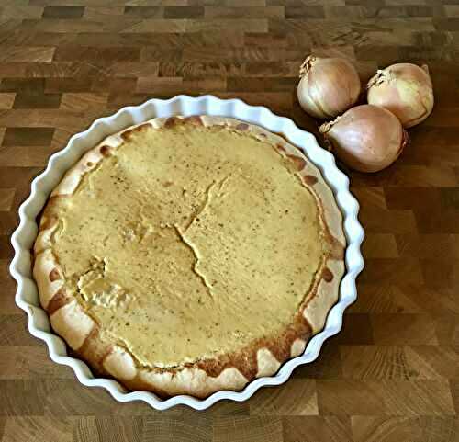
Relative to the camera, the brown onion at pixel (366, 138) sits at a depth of 68 cm.
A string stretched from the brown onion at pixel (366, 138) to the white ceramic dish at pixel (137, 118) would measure 21 cm.
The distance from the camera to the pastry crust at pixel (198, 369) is 58 cm.
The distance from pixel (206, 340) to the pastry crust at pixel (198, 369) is 2 cm.
